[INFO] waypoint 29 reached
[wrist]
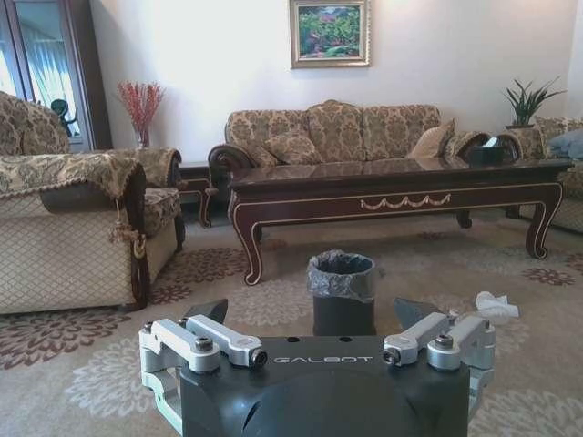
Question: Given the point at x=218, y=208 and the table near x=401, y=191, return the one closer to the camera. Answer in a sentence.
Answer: It looks like the table near x=401, y=191 is nearer.

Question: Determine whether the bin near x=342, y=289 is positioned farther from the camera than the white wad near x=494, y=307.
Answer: No

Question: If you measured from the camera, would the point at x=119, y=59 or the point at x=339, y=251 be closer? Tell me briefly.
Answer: Should be the point at x=339, y=251.

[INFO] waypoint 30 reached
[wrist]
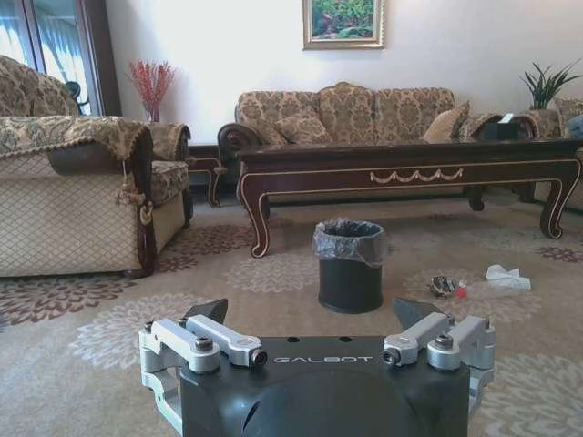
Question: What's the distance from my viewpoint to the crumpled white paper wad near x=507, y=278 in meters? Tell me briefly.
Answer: Looks like 1.37 m.

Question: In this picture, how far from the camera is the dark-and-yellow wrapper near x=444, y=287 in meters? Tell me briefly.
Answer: 1.30 m or so.

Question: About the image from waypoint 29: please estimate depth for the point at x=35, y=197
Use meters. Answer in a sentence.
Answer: The point at x=35, y=197 sits about 1.27 m away.

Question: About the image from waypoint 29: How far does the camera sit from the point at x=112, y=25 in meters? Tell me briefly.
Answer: 3.33 m, roughly.

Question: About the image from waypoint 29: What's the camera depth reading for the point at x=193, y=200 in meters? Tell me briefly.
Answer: About 3.56 m from the camera.

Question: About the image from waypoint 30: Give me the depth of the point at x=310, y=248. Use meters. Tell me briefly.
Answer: Looks like 1.91 m.

